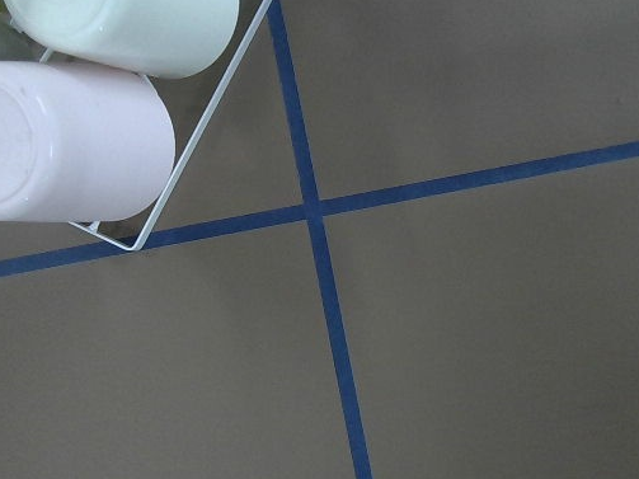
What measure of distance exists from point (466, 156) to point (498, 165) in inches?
0.82

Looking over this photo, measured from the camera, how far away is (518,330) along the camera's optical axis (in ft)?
1.210

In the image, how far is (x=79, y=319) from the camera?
0.360 m

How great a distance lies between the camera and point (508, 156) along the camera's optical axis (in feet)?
1.225

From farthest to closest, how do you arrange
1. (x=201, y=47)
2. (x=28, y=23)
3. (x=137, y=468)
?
1. (x=137, y=468)
2. (x=201, y=47)
3. (x=28, y=23)

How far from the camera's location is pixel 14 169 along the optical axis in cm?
20.4

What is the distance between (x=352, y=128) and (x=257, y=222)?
0.084 m

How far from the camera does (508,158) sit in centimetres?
37.3

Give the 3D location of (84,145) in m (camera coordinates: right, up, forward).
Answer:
(-0.088, 0.035, 0.219)

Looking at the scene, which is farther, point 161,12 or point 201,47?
point 201,47

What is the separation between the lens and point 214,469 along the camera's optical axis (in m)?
0.359

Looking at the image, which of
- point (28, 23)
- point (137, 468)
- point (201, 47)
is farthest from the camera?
point (137, 468)

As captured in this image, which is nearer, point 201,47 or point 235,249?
point 201,47

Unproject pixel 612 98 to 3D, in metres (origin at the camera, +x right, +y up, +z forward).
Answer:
(0.187, 0.090, 0.377)

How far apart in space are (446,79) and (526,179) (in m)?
0.081

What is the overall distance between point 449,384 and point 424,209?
10.9 cm

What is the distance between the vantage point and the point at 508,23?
1.237 ft

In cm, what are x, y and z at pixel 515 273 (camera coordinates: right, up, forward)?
(12.2, -2.1, 37.0)

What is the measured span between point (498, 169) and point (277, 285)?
156 mm

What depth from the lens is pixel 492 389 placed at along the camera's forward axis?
1.203 ft

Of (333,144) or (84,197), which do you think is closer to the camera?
(84,197)

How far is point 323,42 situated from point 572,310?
0.752 feet

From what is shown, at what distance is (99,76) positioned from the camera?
0.788ft
